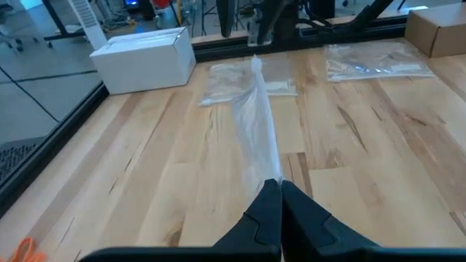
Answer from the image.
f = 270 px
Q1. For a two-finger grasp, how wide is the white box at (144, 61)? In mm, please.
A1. About 106mm

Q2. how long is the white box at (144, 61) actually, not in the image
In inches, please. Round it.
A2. About 7in

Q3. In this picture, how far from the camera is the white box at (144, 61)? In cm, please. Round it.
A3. About 47cm

